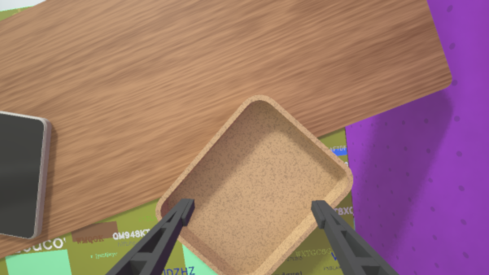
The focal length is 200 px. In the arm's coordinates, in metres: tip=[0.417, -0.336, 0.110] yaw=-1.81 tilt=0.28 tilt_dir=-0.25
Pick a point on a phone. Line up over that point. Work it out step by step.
Phone: at (15, 173)
Where the gripper would land: (252, 167)
Error right in the image ≈ -0.266 m
Error up in the image ≈ -0.007 m
Image right, in the arm's axes = (cos(yaw), sin(yaw)) = (cos(-1.81), sin(-1.81)) = (-0.237, -0.972)
Image up, in the arm's axes = (-sin(yaw), cos(yaw)) = (0.972, -0.237)
Move = error right × image right + error up × image up = -0.266 × (-0.237, -0.972) + (-0.007) × (0.972, -0.237) = (0.056, 0.260) m
New position = tip + move = (0.417, -0.336) + (0.056, 0.260) = (0.473, -0.076) m
Length of the move = √(0.056² + 0.260²) = 0.266 m
Lined up before moving (within 0.02 m)? 0.266 ≥ 0.02, so no
